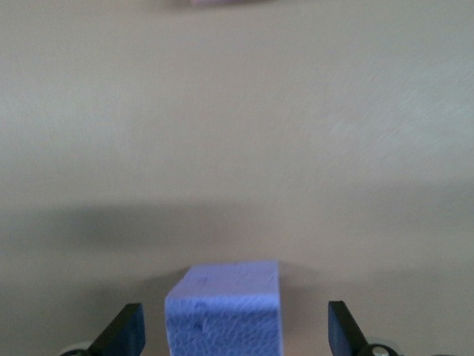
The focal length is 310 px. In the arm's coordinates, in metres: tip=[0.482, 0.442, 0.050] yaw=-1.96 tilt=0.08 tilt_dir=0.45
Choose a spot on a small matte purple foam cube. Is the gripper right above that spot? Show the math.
Small matte purple foam cube: pixel (225, 324)
Spot straight below the gripper: (237, 306)
Offset right in the image: about -0.005 m
Offset up in the image: about -0.007 m
Image right, in the arm's axes = (cos(yaw), sin(yaw)) = (cos(-1.96), sin(-1.96)) = (-0.379, -0.925)
Image up, in the arm's axes = (-sin(yaw), cos(yaw)) = (0.925, -0.379)
Move = offset right * image right + offset up * image up = -0.005 * (-0.379, -0.925) + (-0.007) * (0.925, -0.379) = (-0.005, 0.007) m
Goal = tip + move = (0.482, 0.442) + (-0.005, 0.007) = (0.477, 0.449) m
Length of the move = sqrt((-0.005)^2 + 0.007^2) = 0.009 m
Lined up (within 0.02 m)? 0.009 < 0.02, so yes
